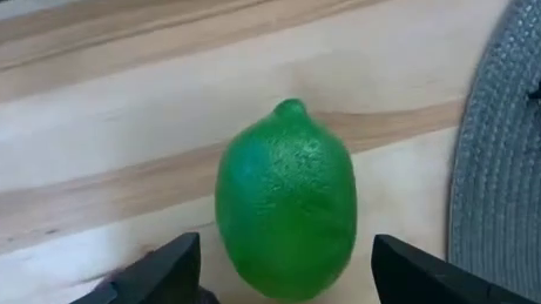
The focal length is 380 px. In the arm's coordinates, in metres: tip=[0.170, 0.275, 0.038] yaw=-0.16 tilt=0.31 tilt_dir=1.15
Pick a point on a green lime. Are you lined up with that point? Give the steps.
Green lime: at (285, 201)
Going straight down, the gripper lands at: (289, 245)
Offset right in the image ≈ -0.001 m
Offset up in the image ≈ 0.014 m
Image right, in the arm's axes = (cos(yaw), sin(yaw)) = (cos(-0.16), sin(-0.16)) = (0.987, -0.159)
Image up, in the arm's axes = (-sin(yaw), cos(yaw)) = (0.159, 0.987)
Move = offset right * image right + offset up * image up = -0.001 * (0.987, -0.159) + 0.014 * (0.159, 0.987) = (0.001, 0.014) m
Target = tip + move = (0.170, 0.275) + (0.001, 0.014) = (0.171, 0.289) m
Length of the move = sqrt(0.001^2 + 0.014^2) = 0.014 m
Lined up (within 0.02 m)? 0.014 < 0.02, so yes
